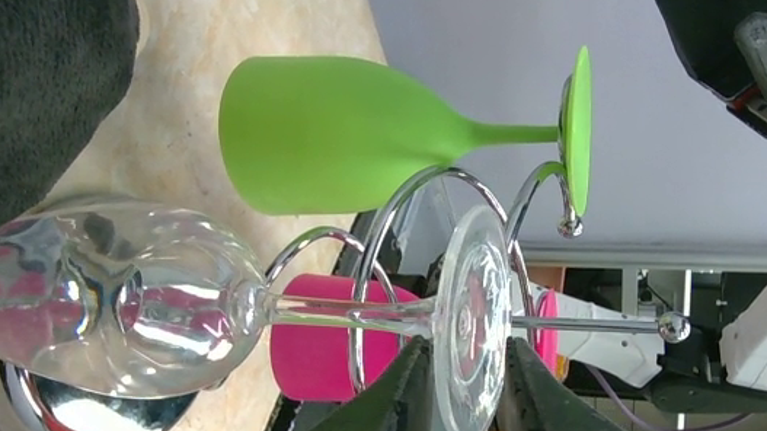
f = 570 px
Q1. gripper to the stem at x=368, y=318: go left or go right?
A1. Left

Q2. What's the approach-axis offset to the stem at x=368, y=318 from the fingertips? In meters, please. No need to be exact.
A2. 0.05 m

